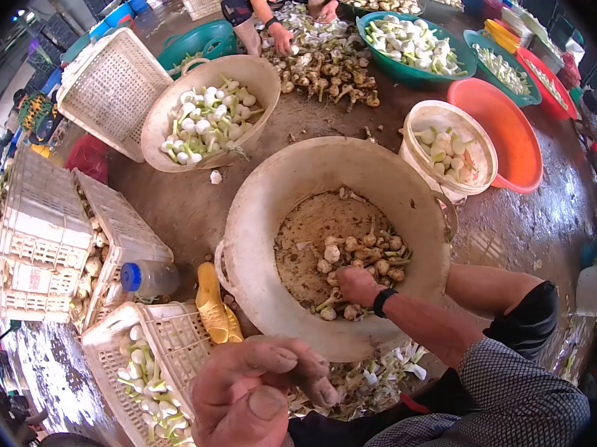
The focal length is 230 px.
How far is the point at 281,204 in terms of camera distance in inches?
25.70

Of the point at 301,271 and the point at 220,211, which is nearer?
the point at 301,271

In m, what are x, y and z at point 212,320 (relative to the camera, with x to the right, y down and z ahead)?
(-0.233, 0.262, 0.552)

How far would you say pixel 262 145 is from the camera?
0.767 metres

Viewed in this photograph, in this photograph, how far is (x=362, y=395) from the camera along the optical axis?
43.4cm

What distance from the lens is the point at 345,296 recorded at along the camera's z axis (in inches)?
19.11

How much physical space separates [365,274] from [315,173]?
30.9cm

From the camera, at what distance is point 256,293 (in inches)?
20.66

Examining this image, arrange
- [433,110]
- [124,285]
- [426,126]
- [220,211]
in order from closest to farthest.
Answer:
[124,285], [433,110], [426,126], [220,211]

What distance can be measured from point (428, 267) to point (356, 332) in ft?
0.815

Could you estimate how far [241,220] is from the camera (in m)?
0.551

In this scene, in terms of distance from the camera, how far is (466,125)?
472 millimetres

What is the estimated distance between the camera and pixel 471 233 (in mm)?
620

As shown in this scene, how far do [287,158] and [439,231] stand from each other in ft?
1.372

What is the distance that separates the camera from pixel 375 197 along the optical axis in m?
0.648

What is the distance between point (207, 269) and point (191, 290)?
0.107 m

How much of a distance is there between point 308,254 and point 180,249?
439 mm

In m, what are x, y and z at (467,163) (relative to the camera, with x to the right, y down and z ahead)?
(0.512, -0.185, 0.538)

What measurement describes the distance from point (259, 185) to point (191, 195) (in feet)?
1.081

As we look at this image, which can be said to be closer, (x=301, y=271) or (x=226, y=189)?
(x=301, y=271)

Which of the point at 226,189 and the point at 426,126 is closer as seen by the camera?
the point at 426,126

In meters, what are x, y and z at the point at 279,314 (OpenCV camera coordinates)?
(-0.047, 0.221, 0.524)

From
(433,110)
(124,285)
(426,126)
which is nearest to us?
(124,285)
